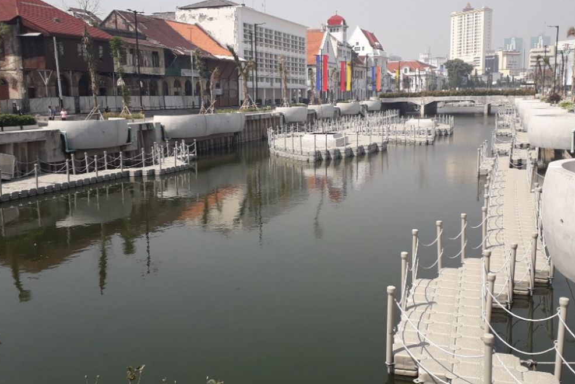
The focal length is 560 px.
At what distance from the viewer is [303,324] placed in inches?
624

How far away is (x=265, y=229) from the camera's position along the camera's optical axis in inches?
1047

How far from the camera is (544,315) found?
16.1 m

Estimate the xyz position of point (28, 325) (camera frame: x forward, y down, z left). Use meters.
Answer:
(16.02, 3.81, 7.37)

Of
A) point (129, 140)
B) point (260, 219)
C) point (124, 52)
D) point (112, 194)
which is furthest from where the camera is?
point (124, 52)

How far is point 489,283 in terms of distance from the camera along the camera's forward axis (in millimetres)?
12792

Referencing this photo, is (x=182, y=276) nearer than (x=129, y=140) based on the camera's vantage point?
Yes

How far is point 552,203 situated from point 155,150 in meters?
37.7

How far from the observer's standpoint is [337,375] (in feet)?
42.7

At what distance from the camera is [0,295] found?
726 inches

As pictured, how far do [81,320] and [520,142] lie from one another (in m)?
42.7

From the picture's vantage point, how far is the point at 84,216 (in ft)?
94.9

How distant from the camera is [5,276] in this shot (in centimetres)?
2023

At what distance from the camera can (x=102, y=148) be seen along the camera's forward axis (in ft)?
133

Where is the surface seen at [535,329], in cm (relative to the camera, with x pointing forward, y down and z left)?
(1543, 375, -678)

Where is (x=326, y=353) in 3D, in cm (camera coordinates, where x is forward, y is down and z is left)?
(1407, 402, -97)

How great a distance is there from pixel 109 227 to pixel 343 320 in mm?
15074

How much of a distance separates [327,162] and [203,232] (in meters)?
24.0

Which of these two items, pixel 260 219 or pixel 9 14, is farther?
pixel 9 14

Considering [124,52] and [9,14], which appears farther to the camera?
[124,52]

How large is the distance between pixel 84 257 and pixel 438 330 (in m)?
15.0

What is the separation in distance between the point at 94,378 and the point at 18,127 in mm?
28696

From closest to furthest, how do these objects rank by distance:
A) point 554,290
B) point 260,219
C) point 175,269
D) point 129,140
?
point 554,290, point 175,269, point 260,219, point 129,140
